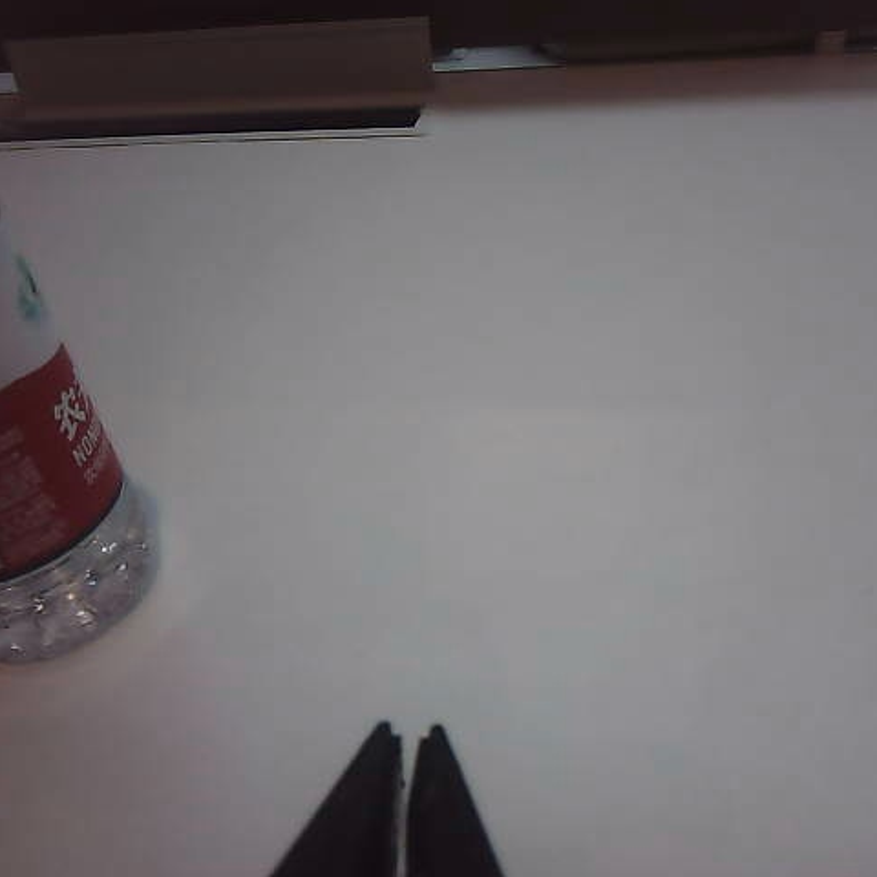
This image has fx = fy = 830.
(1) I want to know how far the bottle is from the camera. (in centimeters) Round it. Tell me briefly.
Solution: Looking through the camera, the bottle is about 23 centimetres away.
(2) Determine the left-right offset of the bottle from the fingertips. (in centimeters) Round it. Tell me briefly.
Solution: In the left-right direction, the bottle is displaced from the claw by 12 centimetres left.
